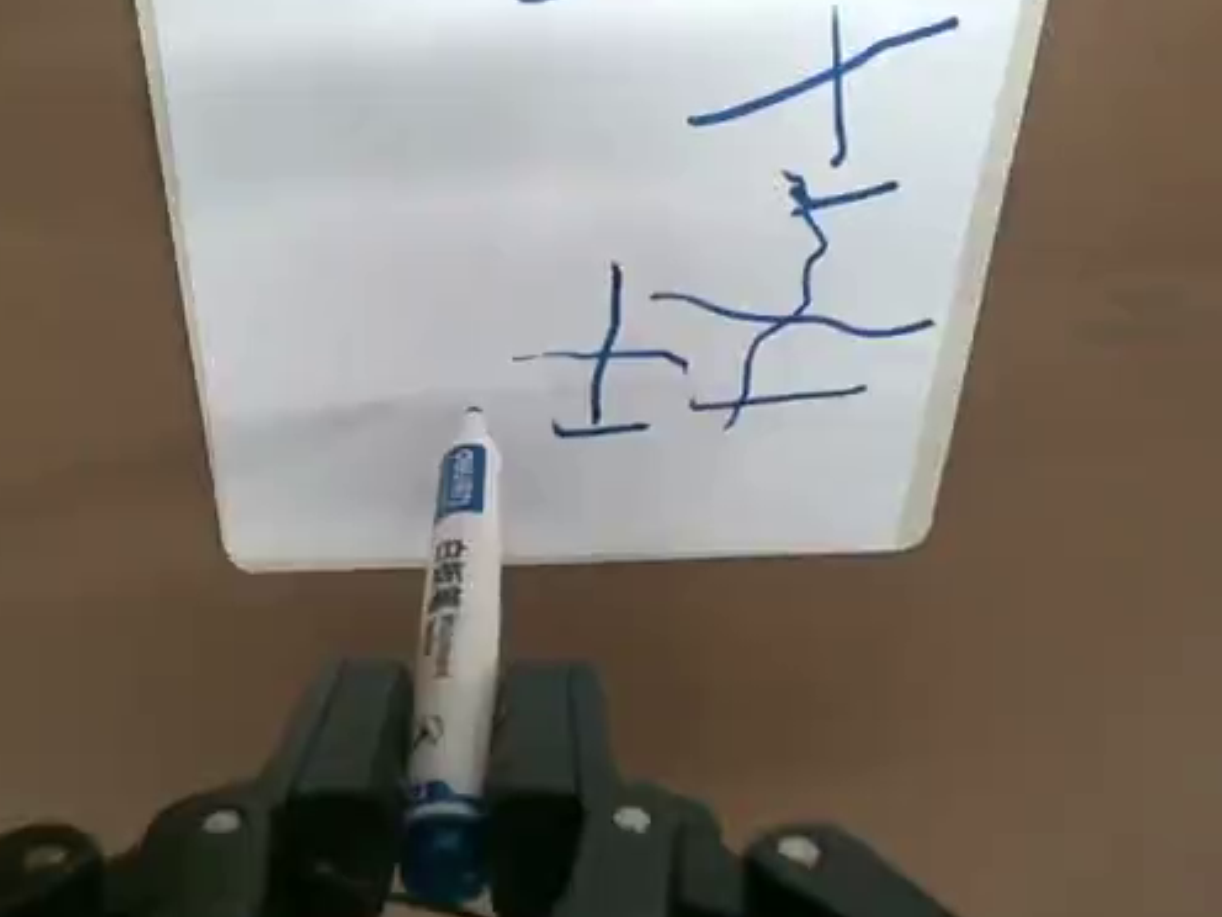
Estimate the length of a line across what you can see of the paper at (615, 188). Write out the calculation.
Actual size ~ 21.9 cm
Edge pixels: (168, 188), (1001, 188)
Apparent size = 1001 - 168 = 833 px
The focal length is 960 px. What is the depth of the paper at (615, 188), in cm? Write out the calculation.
Depth = focal length * actual size / apparent size = 960 * 21.9 / 833 = 25.2 cm
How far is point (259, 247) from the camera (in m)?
0.25
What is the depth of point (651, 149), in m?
0.24
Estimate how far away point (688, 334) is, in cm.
26.8
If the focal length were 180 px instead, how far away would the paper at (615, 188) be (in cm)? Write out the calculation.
Depth = focal length * actual size / apparent size = 180 * 21.9 / 833 = 4.7 cm
